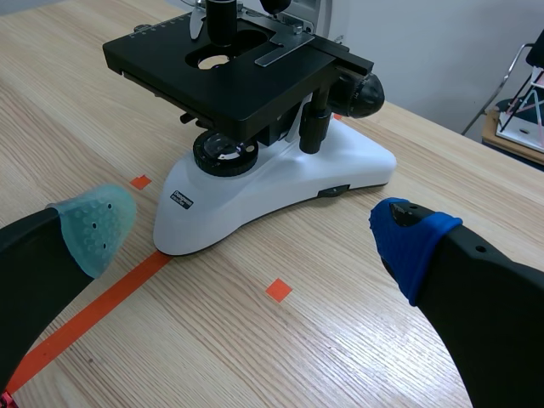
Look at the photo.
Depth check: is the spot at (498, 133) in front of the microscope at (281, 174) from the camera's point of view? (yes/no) No.
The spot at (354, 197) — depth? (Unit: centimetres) 42.1 centimetres.
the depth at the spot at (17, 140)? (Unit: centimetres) 43.3 centimetres.
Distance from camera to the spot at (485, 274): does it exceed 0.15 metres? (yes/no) No.
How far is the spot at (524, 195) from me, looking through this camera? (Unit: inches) 17.7 inches.
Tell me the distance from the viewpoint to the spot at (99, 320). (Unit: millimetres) 296 millimetres.
